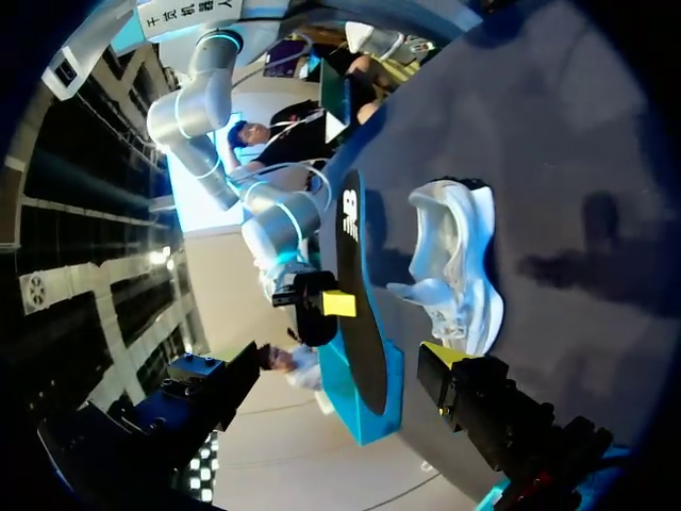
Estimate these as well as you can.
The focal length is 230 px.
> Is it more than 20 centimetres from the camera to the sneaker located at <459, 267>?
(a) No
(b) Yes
(b)
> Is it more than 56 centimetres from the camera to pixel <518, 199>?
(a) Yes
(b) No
(b)
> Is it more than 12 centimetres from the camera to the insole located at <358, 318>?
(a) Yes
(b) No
(a)
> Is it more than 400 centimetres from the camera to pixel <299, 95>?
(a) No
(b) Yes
(a)
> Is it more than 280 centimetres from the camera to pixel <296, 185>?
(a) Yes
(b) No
(b)
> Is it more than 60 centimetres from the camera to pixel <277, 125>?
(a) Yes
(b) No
(a)
